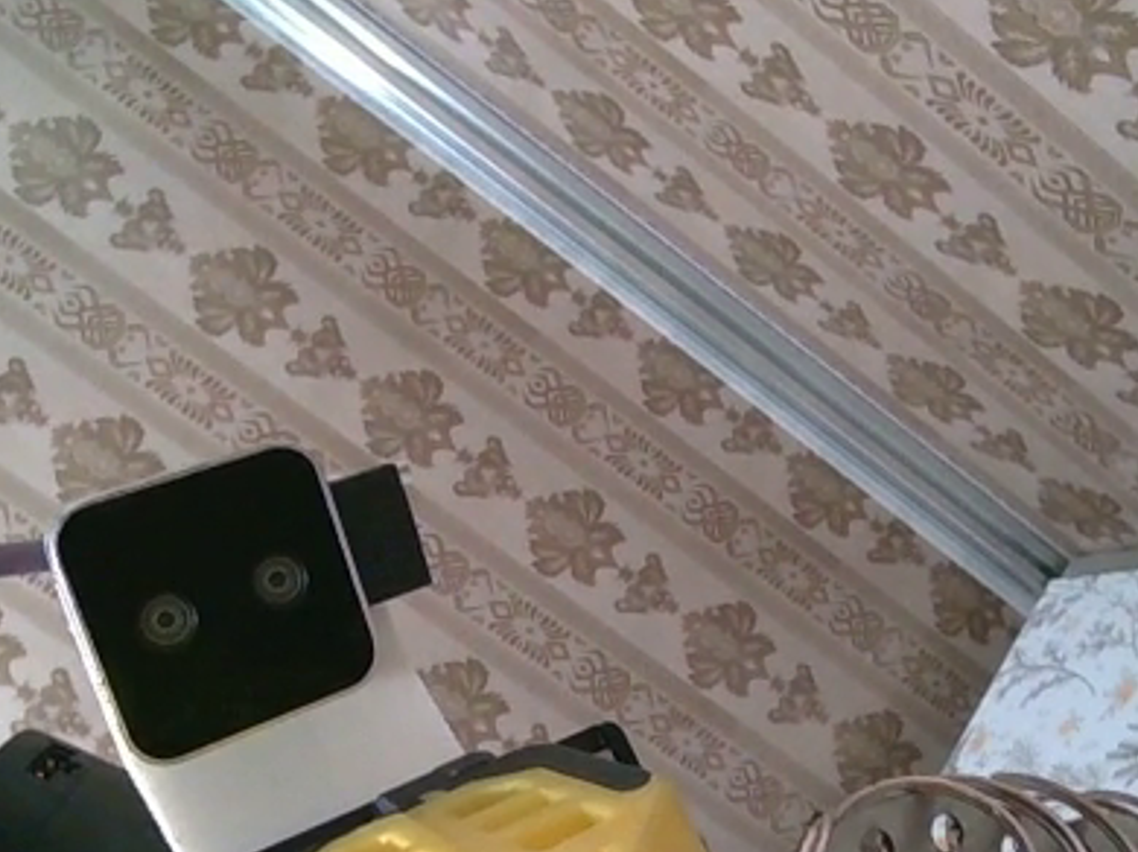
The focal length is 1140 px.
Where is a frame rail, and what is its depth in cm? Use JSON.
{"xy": [579, 229], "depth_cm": 77.9}
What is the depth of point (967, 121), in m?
0.534
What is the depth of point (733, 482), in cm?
81.4
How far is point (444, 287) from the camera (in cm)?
77.8
